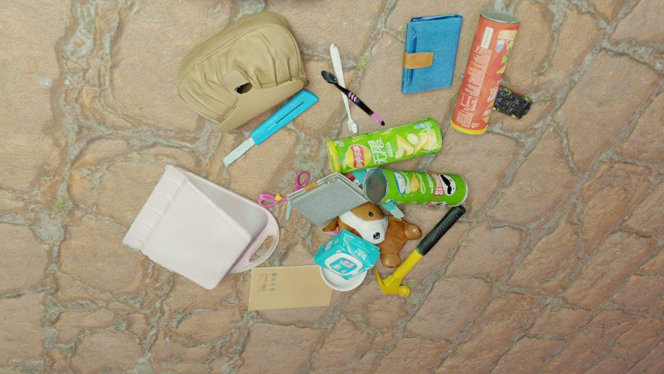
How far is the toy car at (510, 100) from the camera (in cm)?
94.6
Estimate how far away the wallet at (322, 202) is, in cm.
93.6
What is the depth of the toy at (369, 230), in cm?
102.1
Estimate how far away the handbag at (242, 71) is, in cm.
75.9
